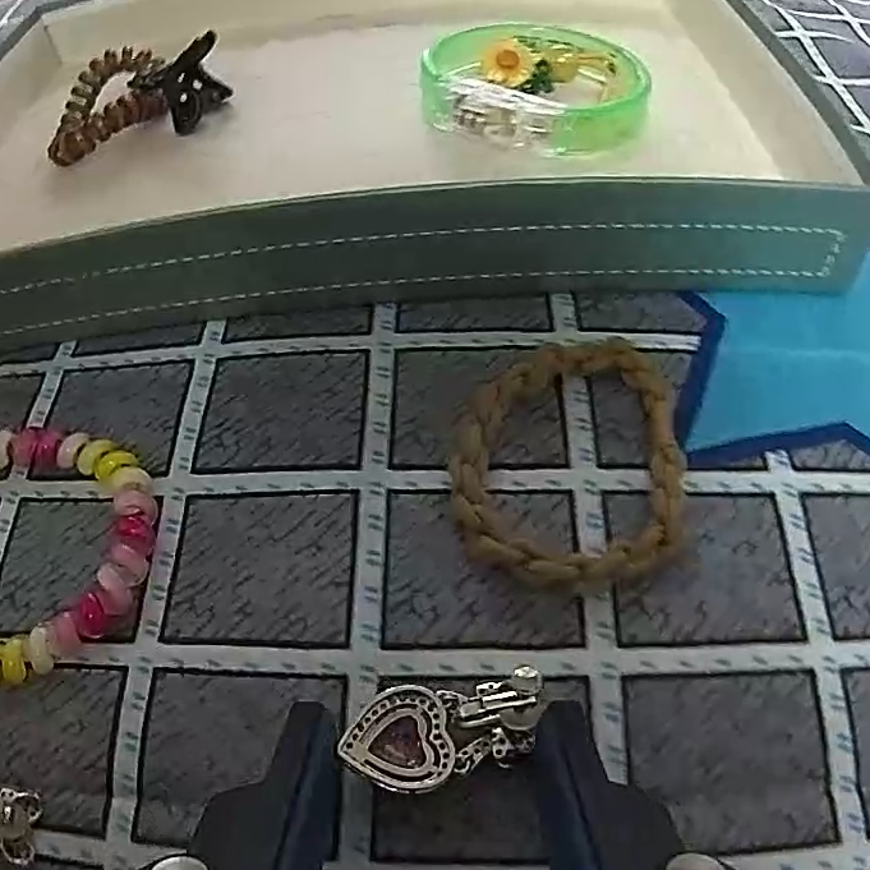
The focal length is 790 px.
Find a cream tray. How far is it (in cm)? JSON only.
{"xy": [229, 233], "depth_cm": 16.5}
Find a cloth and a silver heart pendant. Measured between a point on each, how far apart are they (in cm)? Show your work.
Cloth: at (868, 705), depth: about 12.8 cm
Silver heart pendant: at (399, 745), depth: about 12.8 cm
Gap in the image plane: about 8.7 cm
Depth gap = 12.8 - 12.8 = 0.0 cm
Distance = sqrt(gap in the image plane^2 + depth gap^2) = sqrt(8.7^2 + 0.0^2) = 8.7 cm
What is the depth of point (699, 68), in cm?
24.7
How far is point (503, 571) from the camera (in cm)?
14.8
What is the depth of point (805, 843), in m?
0.117
